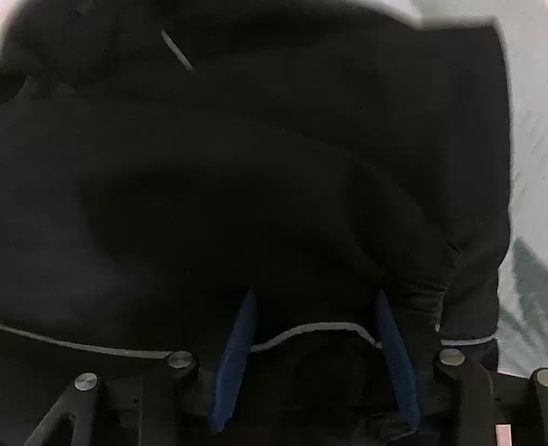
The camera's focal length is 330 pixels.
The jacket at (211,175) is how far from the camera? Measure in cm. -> 11.2 centimeters
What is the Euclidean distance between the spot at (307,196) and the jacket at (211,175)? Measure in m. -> 0.033 meters
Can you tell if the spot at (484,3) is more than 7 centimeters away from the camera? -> Yes
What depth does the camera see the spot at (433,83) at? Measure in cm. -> 13.3 centimeters
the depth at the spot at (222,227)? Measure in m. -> 0.114 meters
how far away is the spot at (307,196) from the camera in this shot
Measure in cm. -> 11.0 centimeters
